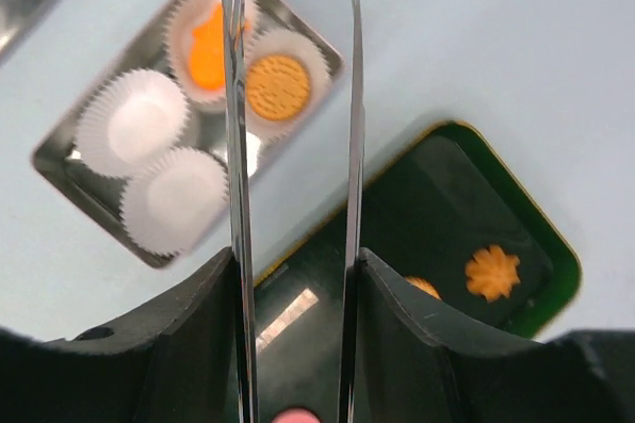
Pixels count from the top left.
Prompt: Robot, how far forward along the tool axis is the flower-shaped orange cookie at (491, 269) from your fingertips?
Response: 8.9 centimeters

Prompt: How much space is there between your fingertips and the round orange cookie at (278, 82)?
Response: 19.0 centimeters

Prompt: How much do the fingers need to go left or right to get in line with the flower-shaped orange cookie at (491, 269)?
Response: right: 15.4 centimeters

